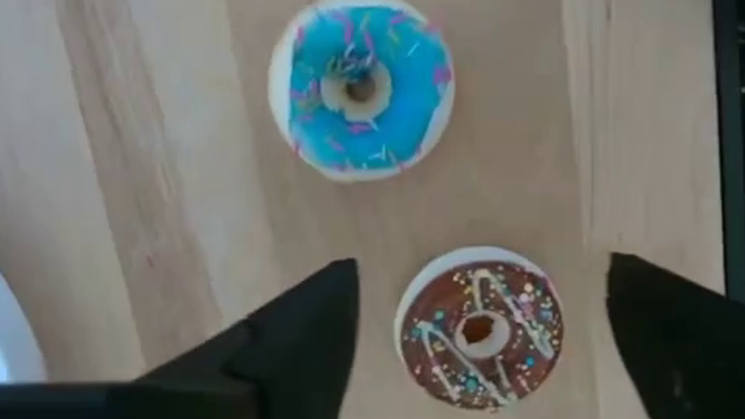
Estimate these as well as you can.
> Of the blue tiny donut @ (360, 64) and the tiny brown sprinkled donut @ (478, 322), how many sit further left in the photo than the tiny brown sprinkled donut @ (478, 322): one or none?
one
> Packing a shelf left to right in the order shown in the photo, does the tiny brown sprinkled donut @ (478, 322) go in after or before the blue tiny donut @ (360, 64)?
after
